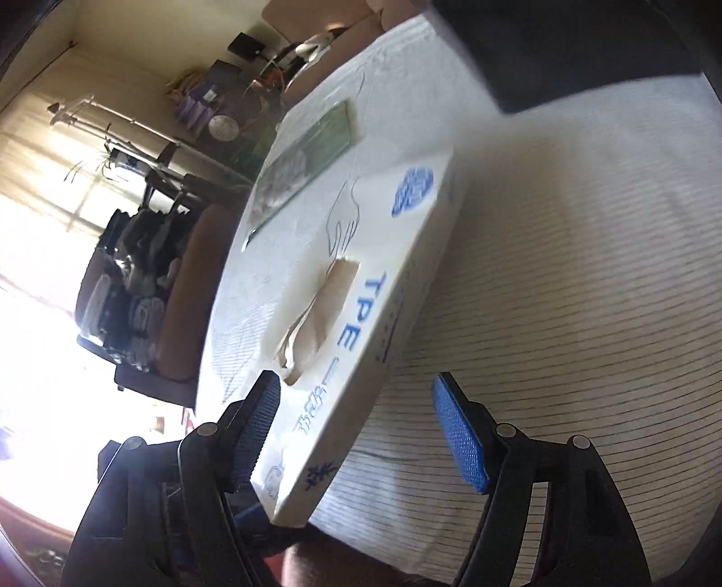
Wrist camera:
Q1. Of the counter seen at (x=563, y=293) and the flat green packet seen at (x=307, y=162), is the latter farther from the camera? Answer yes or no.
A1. Yes.

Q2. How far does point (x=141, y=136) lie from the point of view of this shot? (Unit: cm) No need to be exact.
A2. Roughly 101 centimetres.

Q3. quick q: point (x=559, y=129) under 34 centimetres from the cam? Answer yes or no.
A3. Yes.

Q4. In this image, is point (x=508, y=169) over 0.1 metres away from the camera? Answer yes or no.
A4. Yes.

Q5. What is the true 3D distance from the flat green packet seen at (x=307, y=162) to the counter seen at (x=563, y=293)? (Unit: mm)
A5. Straight line: 419 millimetres.

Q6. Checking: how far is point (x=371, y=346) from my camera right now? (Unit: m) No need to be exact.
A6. Approximately 0.13 metres.

